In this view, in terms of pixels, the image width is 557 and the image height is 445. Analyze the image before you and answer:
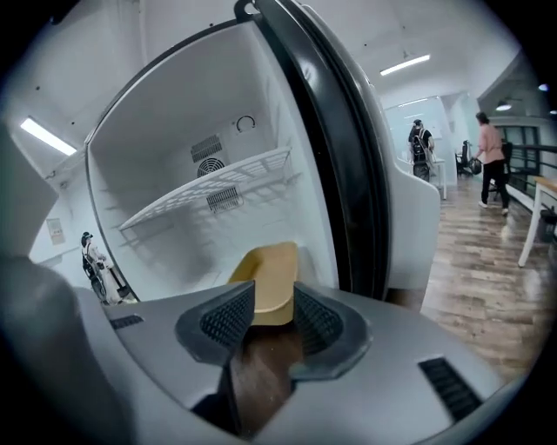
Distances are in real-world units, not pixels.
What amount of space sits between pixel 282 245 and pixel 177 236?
1.022 ft

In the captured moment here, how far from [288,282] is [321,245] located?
0.378 ft

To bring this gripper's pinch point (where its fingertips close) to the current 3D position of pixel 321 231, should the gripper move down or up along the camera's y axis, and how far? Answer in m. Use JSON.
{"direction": "up", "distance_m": 0.038}

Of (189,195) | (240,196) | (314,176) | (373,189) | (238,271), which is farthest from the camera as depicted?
(240,196)

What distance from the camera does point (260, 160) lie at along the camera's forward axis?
0.502ft

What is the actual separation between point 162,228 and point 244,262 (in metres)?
0.252

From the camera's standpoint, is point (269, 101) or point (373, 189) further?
point (269, 101)

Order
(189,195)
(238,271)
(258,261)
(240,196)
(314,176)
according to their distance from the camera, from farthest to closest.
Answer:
(240,196) → (258,261) → (238,271) → (189,195) → (314,176)

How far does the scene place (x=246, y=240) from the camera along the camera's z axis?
1.196 feet

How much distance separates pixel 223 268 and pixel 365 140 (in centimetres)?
40.4

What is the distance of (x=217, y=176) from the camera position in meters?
0.157

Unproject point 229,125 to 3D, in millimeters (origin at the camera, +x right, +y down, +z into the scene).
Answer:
(-122, -240, 288)

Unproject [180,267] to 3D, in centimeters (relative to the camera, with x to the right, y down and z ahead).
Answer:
(-27.3, 13.9, 31.3)

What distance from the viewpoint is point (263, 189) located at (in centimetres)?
33.0

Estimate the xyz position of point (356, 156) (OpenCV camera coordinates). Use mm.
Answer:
(57, -44, 80)

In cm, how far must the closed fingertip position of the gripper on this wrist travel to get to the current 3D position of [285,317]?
8.4

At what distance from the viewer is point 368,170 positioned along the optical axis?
8.0cm

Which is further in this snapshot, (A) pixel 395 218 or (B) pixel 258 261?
(B) pixel 258 261

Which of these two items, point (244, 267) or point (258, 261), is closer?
point (244, 267)

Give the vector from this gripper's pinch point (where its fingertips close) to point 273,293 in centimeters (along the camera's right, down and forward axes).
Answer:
(0.2, 8.1, 11.0)

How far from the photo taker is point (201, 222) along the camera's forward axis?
1.158 feet

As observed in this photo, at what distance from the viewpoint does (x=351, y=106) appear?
68 millimetres

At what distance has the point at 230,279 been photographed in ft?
0.690

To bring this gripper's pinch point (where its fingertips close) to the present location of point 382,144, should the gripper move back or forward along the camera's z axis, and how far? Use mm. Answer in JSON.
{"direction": "back", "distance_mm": 28}

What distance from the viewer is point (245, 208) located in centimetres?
34.4

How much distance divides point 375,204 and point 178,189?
221mm

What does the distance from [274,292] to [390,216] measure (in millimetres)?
210
